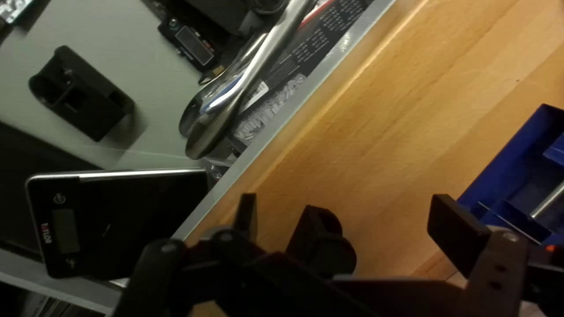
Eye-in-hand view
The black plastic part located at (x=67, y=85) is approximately 5.8 centimetres in width.
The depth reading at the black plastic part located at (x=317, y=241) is 24.6 centimetres.
